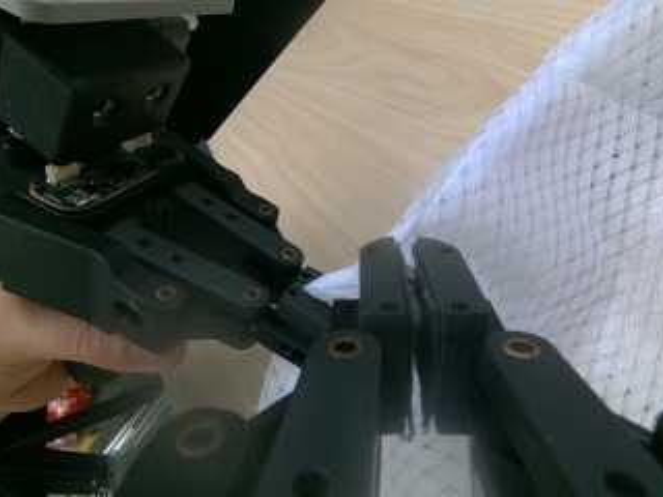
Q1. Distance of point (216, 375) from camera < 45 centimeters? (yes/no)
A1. Yes.

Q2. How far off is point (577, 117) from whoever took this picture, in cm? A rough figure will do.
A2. Roughly 17 centimeters from the viewpoint.

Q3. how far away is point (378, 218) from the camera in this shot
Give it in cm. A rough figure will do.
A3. It's roughly 25 centimeters from the lens.

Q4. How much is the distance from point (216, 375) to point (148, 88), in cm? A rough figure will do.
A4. Around 19 centimeters, point to point.

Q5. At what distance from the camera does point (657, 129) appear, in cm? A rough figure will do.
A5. About 16 centimeters.

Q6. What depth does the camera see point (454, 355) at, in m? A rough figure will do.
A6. The camera is 0.07 meters from point (454, 355).

